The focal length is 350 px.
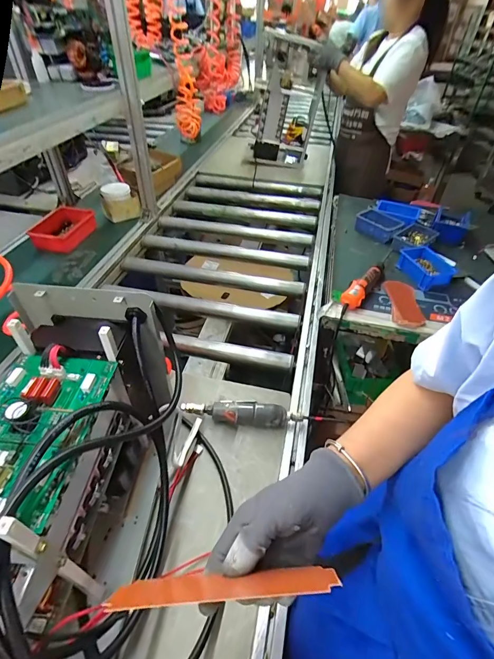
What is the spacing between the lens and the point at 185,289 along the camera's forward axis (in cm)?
126.3

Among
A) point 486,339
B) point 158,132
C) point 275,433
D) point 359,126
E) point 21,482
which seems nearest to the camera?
point 486,339

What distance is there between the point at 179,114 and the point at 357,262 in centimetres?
99.1

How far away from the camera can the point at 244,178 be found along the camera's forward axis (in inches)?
66.91

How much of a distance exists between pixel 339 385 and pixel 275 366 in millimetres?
473

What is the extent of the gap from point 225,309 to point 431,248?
2.215 ft

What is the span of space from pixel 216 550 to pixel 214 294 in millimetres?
991

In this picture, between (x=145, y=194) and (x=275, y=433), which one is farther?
(x=145, y=194)

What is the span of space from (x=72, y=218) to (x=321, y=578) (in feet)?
4.289

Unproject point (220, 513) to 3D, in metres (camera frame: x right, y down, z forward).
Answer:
(-0.043, 0.301, 0.565)

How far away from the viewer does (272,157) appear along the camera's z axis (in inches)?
72.54

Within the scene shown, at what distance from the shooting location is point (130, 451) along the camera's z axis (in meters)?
0.557

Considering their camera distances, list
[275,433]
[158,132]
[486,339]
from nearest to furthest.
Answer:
[486,339] → [275,433] → [158,132]

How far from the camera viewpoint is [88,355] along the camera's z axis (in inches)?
18.18

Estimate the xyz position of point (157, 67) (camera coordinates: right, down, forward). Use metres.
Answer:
(-0.546, -1.601, 2.109)

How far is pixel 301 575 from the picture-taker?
0.277 m

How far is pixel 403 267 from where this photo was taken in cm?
103.5

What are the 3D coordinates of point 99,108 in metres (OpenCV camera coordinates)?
(-0.476, -0.712, 1.113)

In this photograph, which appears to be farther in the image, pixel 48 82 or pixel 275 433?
pixel 48 82

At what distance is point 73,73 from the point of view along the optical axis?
3.465ft

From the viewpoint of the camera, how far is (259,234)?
1.278 metres

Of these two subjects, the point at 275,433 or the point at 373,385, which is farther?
the point at 373,385

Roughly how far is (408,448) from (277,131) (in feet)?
5.743
